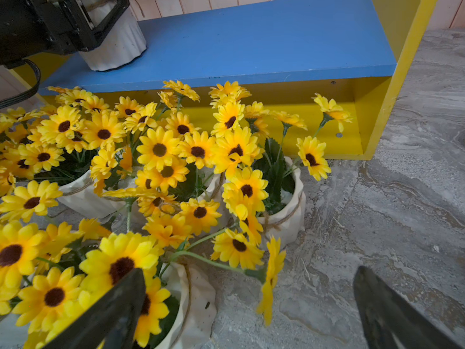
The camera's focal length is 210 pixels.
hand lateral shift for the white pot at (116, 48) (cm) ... left by 19.7
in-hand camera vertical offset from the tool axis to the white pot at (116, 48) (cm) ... up by 8.2
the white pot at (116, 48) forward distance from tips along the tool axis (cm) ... 27.9
